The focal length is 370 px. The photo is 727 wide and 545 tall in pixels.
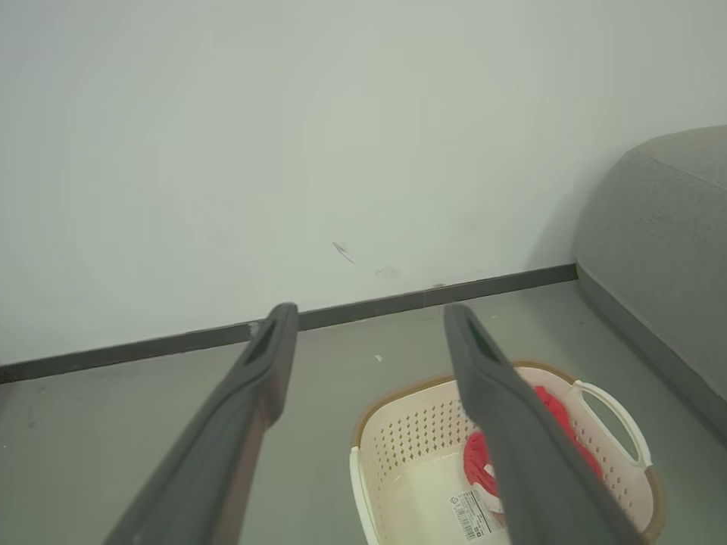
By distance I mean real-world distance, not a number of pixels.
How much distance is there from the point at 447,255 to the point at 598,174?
0.32 metres

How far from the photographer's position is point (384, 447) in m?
0.49

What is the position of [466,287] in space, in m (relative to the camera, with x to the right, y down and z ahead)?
(0.227, 0.033, 0.809)

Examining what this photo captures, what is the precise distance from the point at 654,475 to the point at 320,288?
577 mm

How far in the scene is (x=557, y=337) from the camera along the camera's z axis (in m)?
0.71

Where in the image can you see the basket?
(410, 446)

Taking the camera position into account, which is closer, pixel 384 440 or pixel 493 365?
pixel 493 365

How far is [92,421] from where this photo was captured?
65.5 centimetres

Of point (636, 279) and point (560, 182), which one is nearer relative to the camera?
point (636, 279)

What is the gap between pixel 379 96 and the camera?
544 mm

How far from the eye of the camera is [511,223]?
722 mm

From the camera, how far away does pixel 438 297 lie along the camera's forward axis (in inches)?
31.88

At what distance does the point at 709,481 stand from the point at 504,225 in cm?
49.9

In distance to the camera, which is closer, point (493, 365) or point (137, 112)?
point (493, 365)

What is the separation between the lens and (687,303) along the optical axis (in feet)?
1.55

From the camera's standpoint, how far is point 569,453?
62 mm

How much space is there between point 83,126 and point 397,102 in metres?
0.45

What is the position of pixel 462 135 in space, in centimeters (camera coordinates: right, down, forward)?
(16.2, -22.5, 59.7)
